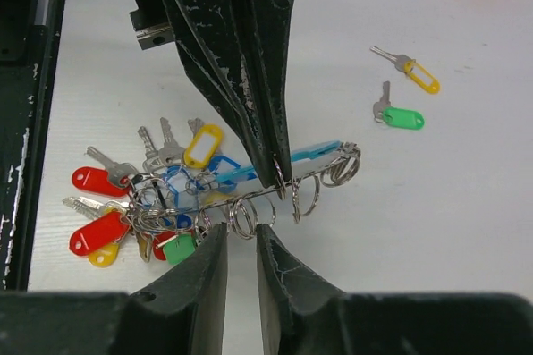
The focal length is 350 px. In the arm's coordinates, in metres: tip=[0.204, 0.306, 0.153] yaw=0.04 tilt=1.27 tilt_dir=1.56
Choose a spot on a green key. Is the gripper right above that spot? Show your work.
Green key: at (402, 118)
Where the gripper would land: (213, 276)
Error right in the picture ≈ 0.193 m
Error up in the picture ≈ 0.166 m
Picture right, in the arm's axes = (cos(yaw), sin(yaw)) = (cos(0.04), sin(0.04)) = (0.999, 0.040)
Picture up, in the arm's axes = (-sin(yaw), cos(yaw)) = (-0.040, 0.999)
Move = error right × picture right + error up × picture up = 0.193 × (0.999, 0.040) + 0.166 × (-0.040, 0.999) = (0.186, 0.174) m
Target = tip + move = (0.204, 0.306) + (0.186, 0.174) = (0.390, 0.480) m
Length of the move = √(0.186² + 0.174²) = 0.255 m
Lined up (within 0.02 m)? 0.255 ≥ 0.02, so no
